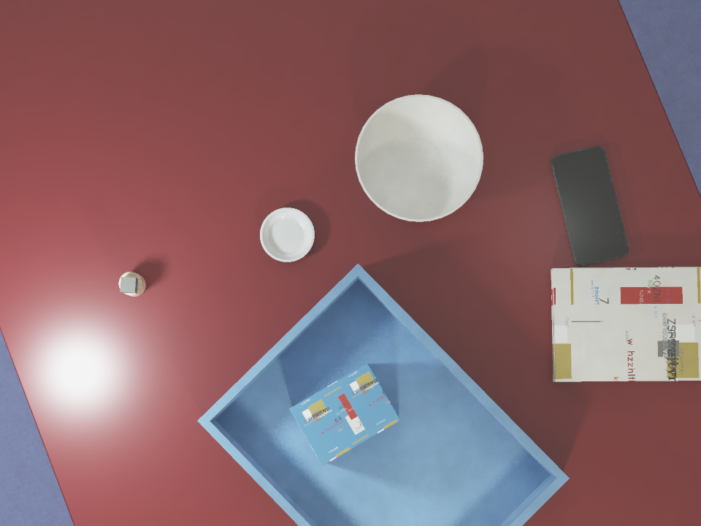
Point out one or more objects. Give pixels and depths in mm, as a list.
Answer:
- block (128, 285): 2015 mm

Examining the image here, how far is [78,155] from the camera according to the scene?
2.086 m

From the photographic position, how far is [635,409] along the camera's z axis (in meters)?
2.050

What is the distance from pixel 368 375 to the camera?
1967mm

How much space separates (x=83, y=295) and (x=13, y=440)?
2.607 ft

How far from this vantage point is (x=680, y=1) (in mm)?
2820

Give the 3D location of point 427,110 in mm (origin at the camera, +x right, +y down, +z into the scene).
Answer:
(107, -211, 2060)

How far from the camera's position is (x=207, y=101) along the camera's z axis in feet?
6.859

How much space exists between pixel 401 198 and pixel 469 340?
21.8 cm

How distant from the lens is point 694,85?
2.807 metres

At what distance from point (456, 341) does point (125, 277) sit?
1.517 feet

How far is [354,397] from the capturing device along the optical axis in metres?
1.965

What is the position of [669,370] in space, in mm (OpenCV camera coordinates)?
(435, 147, 2029)

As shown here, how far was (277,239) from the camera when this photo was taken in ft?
6.791

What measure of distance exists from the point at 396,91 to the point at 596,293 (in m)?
0.396
